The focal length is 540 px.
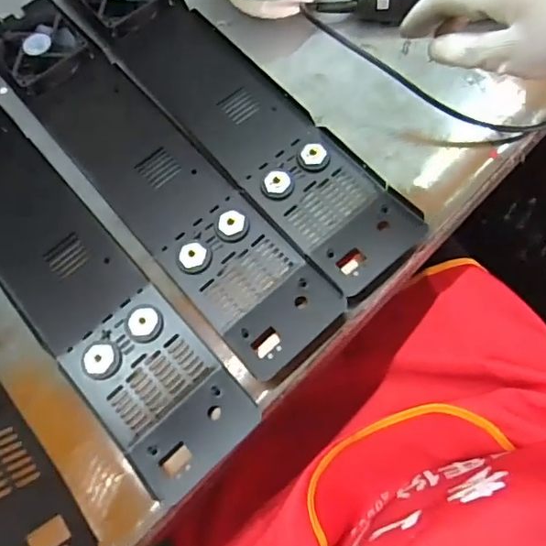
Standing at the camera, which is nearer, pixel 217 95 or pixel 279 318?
pixel 279 318

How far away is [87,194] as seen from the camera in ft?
1.645

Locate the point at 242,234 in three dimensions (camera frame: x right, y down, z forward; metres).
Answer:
(-0.027, -0.034, 0.477)

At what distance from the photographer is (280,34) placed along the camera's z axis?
0.574 meters

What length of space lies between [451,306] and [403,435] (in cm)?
13.5

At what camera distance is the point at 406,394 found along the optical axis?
548 millimetres

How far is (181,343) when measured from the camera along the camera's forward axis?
453 mm

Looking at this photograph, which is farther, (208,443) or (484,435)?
(484,435)

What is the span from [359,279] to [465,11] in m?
0.220

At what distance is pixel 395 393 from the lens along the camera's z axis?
0.554 m

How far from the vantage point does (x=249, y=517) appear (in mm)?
554

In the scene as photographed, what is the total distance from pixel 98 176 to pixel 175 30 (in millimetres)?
193

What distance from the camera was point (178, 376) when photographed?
44.5cm

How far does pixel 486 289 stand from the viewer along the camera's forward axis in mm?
570

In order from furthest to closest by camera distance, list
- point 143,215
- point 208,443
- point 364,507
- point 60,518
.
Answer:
point 364,507 > point 143,215 > point 208,443 > point 60,518

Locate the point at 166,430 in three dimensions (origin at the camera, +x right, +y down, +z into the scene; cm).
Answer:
(-8.2, 12.0, 43.5)

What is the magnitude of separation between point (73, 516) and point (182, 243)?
22.1cm

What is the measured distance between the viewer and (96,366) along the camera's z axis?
0.443 m

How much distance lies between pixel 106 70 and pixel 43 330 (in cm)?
27.4

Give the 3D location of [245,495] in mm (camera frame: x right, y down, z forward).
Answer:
(-27, 215, 558)

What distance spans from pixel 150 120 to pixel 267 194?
148 millimetres

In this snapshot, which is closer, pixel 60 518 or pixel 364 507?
pixel 60 518

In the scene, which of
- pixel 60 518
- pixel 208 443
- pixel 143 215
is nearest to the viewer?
pixel 60 518
